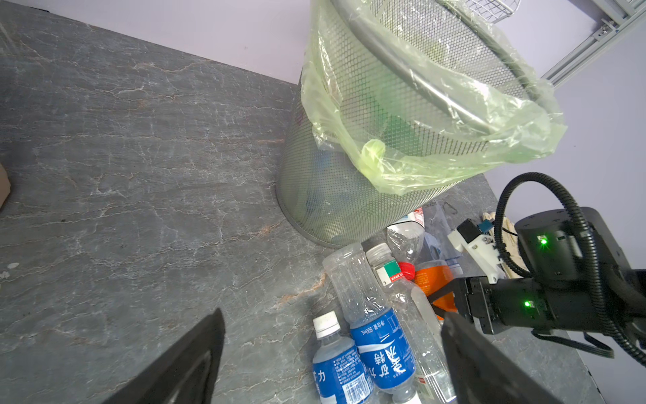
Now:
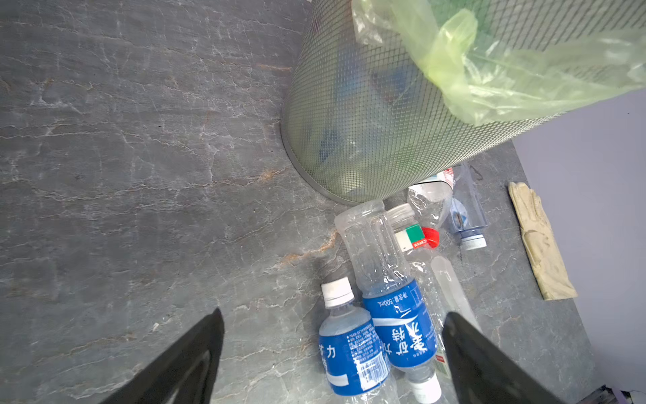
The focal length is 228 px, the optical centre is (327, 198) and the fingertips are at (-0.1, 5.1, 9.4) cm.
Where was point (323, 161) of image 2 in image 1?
[309, 216]
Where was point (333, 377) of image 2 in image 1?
[324, 399]
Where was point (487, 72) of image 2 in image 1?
[398, 166]
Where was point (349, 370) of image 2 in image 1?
[336, 390]
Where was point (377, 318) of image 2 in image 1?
[361, 345]
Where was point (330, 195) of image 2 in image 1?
[318, 241]
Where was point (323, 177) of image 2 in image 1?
[311, 227]
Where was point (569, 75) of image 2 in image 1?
[445, 166]
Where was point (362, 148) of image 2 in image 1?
[337, 206]
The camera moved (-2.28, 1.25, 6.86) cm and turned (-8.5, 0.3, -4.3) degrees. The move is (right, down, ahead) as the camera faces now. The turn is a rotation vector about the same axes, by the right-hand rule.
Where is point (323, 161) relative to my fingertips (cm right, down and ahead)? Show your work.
In image 1: (309, 216)
Lens distortion: small, but non-square pixels can throw off triangulation
Depth by eye ≈ 26.1 cm
Right of the camera ≈ -0.4 cm
Down from the camera ≈ -4.0 cm
Offset = (right, down, depth) − fingertips = (-0.4, -4.0, 26.1) − (-0.1, 5.1, 9.4) = (-0.3, -9.1, 16.7) cm
Between the fingers? no
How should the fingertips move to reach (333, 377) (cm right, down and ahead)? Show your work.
In image 1: (324, 399)
Lens distortion: small, but non-square pixels can throw off triangulation
Depth by eye ≈ 20.7 cm
Right of the camera ≈ 0.6 cm
Down from the camera ≈ 15.2 cm
Offset = (right, down, depth) − fingertips = (0.6, 15.2, 20.7) − (-0.1, 5.1, 9.4) = (0.7, 10.1, 11.3) cm
Between the fingers? no
